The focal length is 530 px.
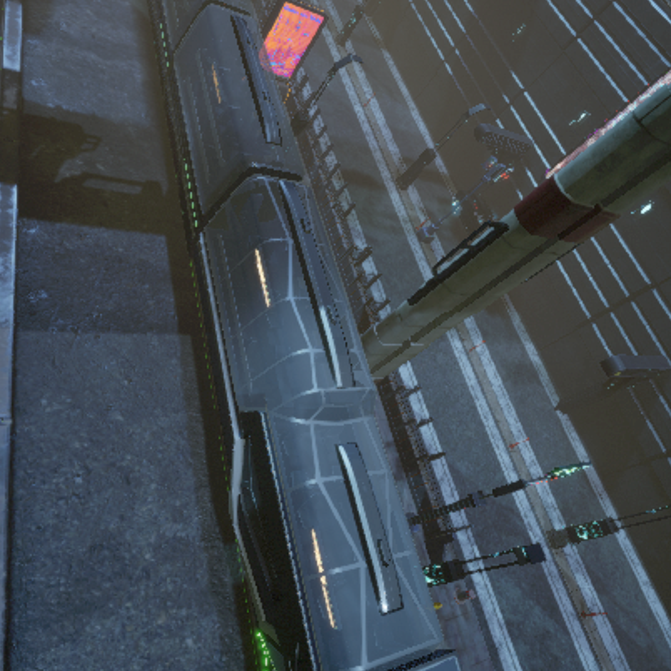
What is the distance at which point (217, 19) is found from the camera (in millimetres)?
18508

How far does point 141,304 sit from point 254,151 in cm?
654

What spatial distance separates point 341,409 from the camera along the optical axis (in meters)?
14.7

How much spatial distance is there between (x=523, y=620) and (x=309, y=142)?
66.7 ft

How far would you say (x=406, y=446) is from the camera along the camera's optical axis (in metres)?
19.0

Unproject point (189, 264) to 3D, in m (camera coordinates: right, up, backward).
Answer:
(-5.55, 2.73, -19.47)

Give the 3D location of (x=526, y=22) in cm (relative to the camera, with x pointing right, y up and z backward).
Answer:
(985, 1642, -2762)

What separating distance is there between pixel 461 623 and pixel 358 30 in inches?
1356

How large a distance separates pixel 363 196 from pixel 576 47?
476 inches

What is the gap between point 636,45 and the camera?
23.2 meters

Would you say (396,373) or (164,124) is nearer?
(396,373)

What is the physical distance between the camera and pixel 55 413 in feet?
47.7

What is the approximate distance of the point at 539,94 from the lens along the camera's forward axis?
88.7ft

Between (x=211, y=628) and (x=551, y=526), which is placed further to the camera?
(x=551, y=526)

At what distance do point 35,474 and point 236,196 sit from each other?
376 inches

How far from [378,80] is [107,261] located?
75.3 ft

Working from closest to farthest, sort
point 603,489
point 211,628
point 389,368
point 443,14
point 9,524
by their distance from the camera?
1. point 9,524
2. point 211,628
3. point 389,368
4. point 603,489
5. point 443,14

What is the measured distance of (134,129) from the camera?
2116 centimetres

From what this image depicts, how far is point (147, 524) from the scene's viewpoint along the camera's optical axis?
14.6 meters

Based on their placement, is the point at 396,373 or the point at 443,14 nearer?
the point at 396,373

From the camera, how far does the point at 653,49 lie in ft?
74.5

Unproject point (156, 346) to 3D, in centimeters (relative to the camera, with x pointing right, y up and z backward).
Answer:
(-597, -30, -1718)

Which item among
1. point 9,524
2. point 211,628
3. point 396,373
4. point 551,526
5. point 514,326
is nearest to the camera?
point 9,524
